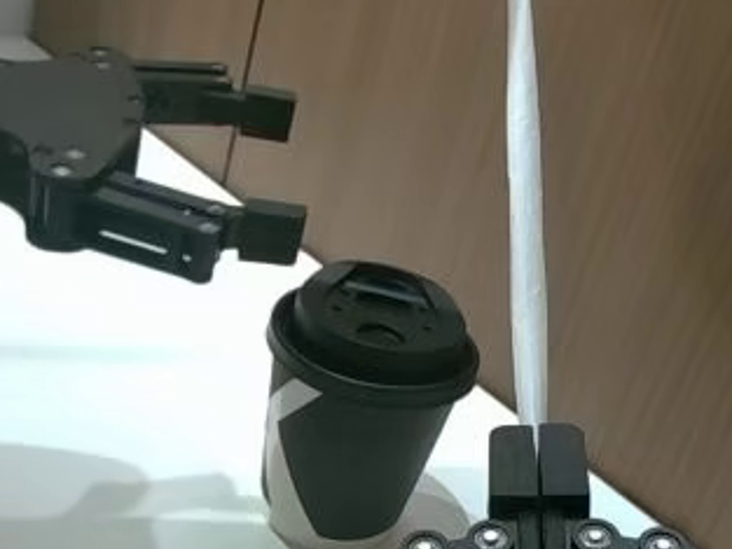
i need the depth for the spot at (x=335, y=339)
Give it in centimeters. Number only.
36.3
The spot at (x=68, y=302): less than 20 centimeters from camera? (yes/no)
no
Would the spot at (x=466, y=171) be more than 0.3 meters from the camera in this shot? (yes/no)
yes
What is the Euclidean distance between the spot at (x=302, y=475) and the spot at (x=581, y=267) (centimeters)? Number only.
20.3
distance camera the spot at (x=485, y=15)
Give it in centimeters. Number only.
52.6
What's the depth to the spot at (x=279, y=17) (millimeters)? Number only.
669
